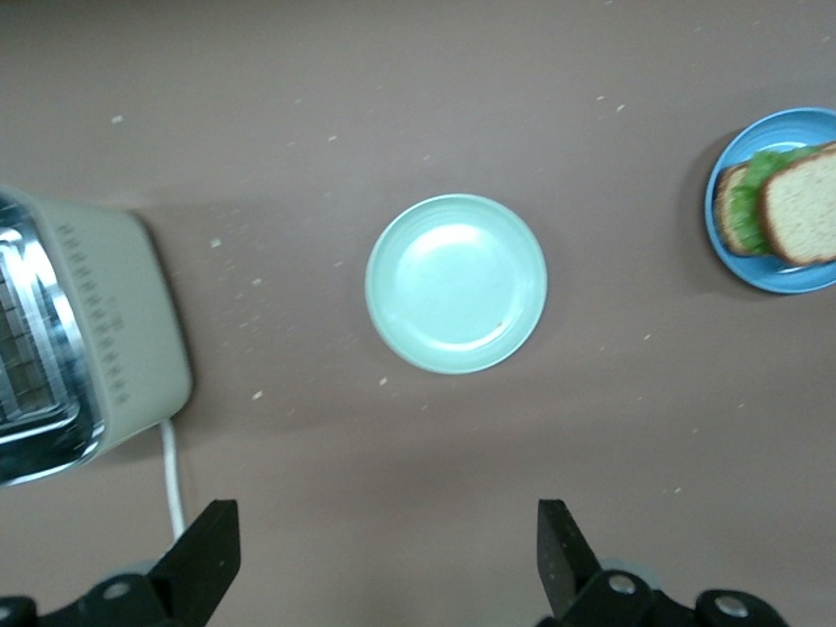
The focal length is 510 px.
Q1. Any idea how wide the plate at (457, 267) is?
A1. Around 20.2 cm

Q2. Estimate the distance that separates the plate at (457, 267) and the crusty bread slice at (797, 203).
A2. Around 35.6 cm

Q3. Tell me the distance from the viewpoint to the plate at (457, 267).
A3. Around 57.9 cm

